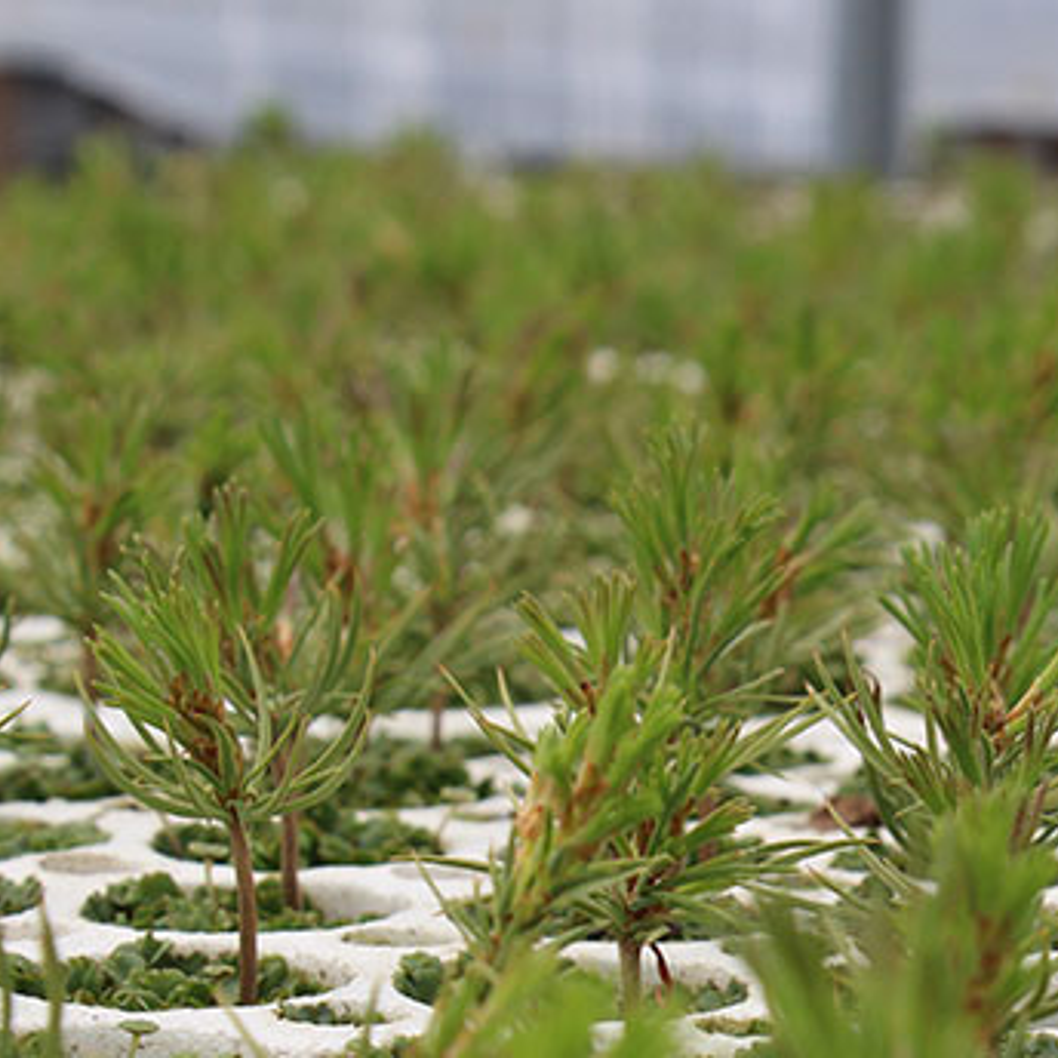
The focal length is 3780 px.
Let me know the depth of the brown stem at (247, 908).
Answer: 59.4cm
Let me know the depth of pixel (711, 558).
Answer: 61.9cm
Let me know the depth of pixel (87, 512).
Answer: 69.1cm
